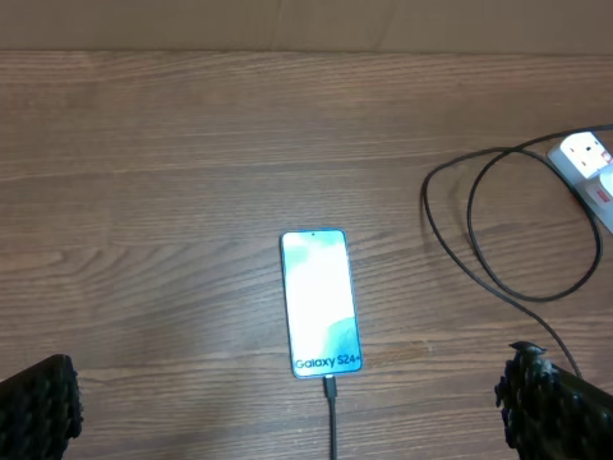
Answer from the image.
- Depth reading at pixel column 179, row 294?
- ~43.5 centimeters.
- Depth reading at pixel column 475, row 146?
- ~56.9 centimeters.
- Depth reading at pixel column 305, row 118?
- ~52.7 centimeters.
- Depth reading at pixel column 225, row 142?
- ~49.5 centimeters.
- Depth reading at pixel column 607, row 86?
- ~64.9 centimeters.
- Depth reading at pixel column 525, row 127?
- ~59.5 centimeters.
